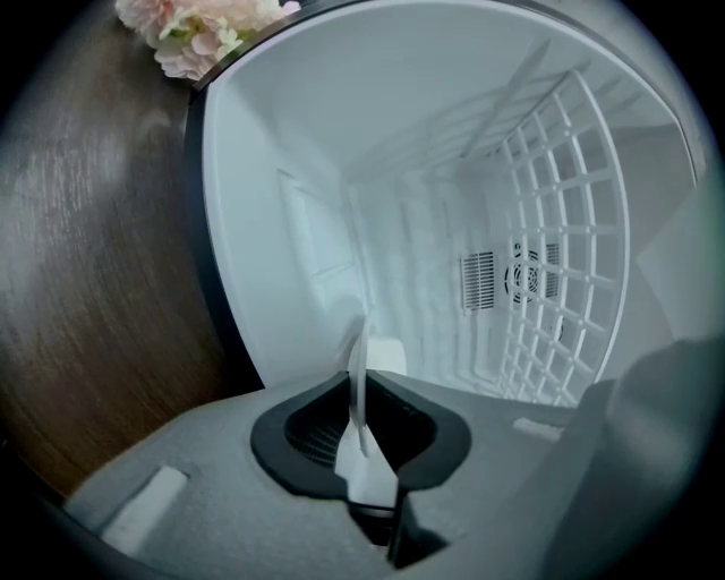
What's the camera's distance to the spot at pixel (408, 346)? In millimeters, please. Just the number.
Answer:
276
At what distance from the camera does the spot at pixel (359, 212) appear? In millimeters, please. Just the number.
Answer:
229
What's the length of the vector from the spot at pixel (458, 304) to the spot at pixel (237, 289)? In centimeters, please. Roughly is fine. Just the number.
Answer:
27
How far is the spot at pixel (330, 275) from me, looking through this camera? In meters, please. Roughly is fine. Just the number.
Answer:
0.14
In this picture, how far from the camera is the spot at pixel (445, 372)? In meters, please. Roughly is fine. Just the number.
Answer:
0.28
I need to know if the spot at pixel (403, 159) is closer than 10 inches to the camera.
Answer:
yes
